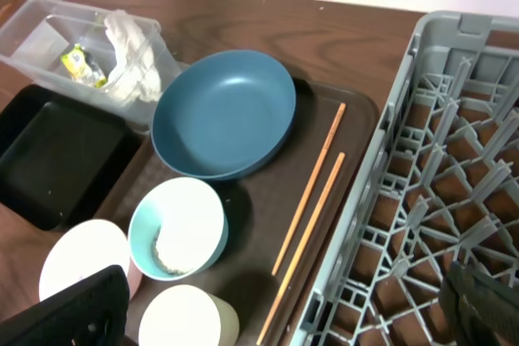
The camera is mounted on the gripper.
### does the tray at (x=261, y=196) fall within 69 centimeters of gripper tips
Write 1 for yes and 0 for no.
1

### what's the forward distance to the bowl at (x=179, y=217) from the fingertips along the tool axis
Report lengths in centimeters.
27.6

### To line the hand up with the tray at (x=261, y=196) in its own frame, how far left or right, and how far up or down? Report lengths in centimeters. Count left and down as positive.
(+2.5, +12.2)

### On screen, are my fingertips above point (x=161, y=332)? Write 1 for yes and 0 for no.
1

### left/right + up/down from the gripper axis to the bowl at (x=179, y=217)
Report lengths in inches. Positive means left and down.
(+5.2, +5.8)

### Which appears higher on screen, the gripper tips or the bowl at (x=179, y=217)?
the bowl at (x=179, y=217)

